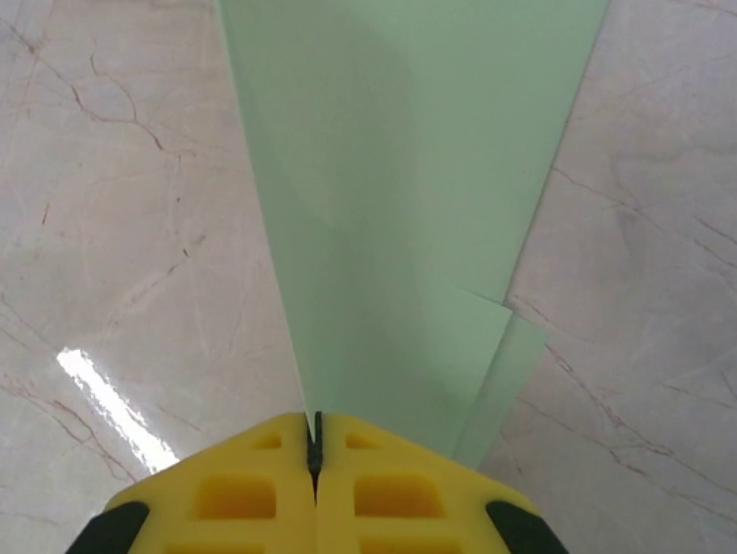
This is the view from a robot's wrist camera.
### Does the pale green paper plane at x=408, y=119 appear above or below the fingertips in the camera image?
above

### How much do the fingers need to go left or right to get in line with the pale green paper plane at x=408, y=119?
right by 2.2cm

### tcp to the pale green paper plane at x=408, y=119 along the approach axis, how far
roughly 5.7cm

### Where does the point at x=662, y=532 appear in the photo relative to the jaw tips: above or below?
below

